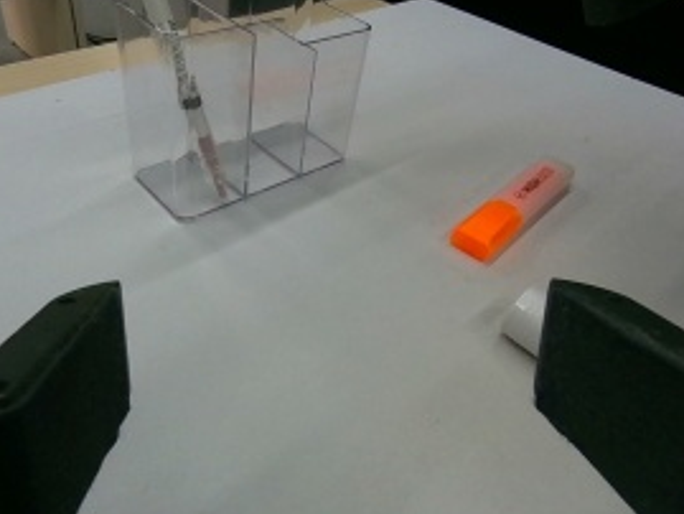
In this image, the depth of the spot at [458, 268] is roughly 31 centimetres.
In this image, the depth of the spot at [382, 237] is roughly 32 centimetres.
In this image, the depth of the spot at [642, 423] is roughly 8 centimetres.
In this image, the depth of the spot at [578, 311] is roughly 9 centimetres.
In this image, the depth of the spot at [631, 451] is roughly 8 centimetres.
